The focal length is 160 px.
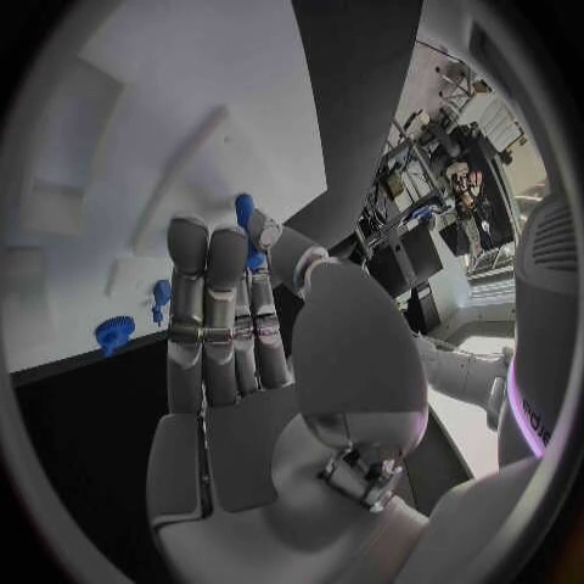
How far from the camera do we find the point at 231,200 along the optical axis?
0.123m

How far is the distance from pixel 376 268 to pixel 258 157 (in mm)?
1239

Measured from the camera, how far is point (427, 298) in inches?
109.37

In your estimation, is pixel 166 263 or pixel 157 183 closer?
pixel 157 183

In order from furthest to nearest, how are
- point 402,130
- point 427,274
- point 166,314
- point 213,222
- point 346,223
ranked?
point 427,274, point 402,130, point 346,223, point 166,314, point 213,222

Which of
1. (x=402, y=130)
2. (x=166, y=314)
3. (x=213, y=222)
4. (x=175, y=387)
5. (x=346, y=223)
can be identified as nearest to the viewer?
(x=175, y=387)

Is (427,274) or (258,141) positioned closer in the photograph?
(258,141)

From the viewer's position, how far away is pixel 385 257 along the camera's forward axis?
105.6 centimetres

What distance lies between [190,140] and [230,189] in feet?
0.160

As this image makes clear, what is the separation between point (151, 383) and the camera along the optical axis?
510 millimetres

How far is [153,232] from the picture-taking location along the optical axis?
95 millimetres

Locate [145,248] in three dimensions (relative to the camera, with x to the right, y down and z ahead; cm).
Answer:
(-11.4, -2.7, 10.1)

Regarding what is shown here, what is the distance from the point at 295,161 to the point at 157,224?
0.388 feet

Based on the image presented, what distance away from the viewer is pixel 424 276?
3.005 ft

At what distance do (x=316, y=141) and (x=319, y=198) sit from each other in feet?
0.338

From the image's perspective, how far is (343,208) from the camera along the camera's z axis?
303mm

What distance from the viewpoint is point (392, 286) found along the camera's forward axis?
1044 millimetres

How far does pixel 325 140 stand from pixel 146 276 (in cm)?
20.3

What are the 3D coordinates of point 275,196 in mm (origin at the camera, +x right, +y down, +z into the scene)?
(-12, -78, 157)

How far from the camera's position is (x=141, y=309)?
17.1 cm

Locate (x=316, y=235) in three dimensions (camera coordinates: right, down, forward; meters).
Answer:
(0.068, -0.103, 0.365)

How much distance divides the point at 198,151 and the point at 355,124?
0.458 ft

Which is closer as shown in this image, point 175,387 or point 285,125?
point 175,387
